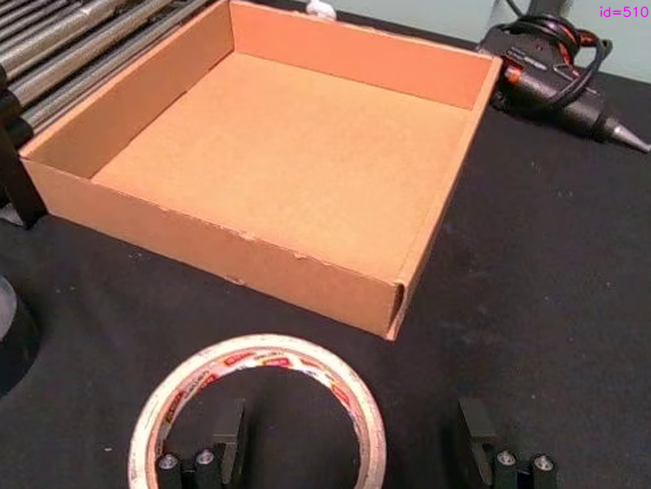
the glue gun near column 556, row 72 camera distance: 32cm
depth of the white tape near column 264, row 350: 22cm
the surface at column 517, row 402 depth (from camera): 21cm
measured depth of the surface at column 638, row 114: 35cm
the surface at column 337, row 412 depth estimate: 21cm
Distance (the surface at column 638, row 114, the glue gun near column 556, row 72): 8cm
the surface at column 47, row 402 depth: 21cm
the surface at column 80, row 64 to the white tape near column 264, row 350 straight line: 19cm
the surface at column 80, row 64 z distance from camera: 28cm
